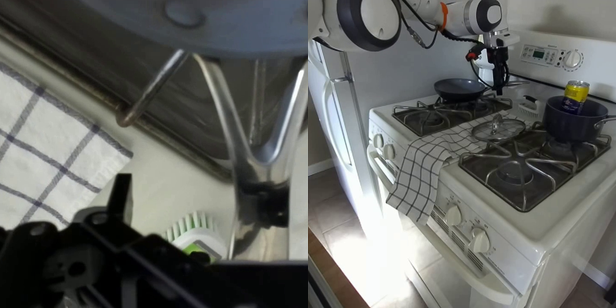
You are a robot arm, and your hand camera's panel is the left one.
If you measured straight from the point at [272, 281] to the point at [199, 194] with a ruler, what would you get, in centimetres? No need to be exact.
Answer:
Around 16 centimetres.
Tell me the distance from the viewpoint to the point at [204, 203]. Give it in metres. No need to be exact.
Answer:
Around 0.26 metres.
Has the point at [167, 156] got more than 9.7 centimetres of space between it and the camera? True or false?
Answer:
True.
